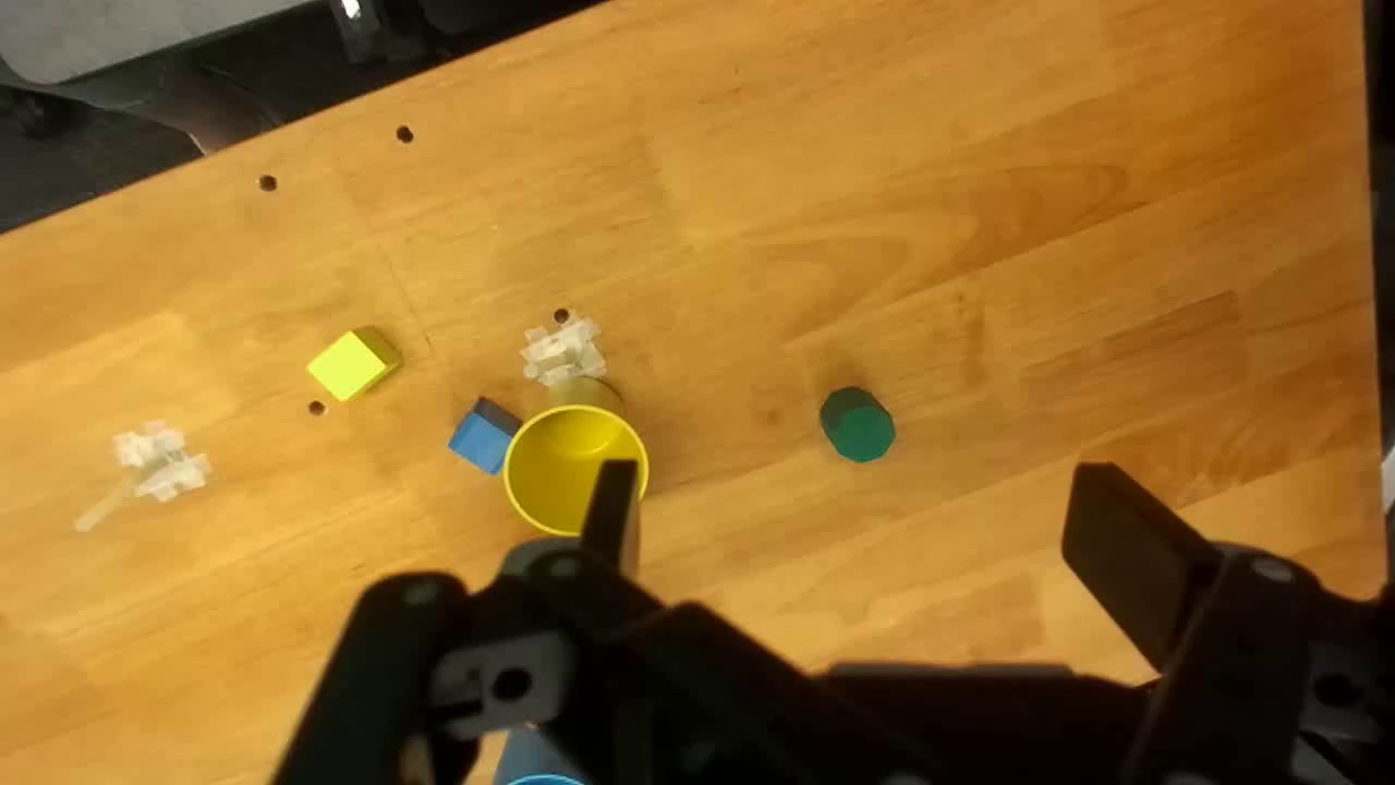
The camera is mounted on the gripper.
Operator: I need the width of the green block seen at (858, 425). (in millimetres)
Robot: I'd estimate 39 mm.
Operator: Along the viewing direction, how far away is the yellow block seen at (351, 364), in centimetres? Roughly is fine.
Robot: Its depth is about 45 cm.
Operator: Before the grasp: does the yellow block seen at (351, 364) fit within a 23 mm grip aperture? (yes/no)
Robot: no
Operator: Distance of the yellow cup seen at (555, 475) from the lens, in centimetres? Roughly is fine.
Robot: The depth is 49 cm.
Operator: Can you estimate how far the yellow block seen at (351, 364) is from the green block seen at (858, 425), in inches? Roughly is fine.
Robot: That's roughly 12 in.
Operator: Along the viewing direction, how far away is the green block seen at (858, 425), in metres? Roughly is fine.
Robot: 0.49 m, roughly.
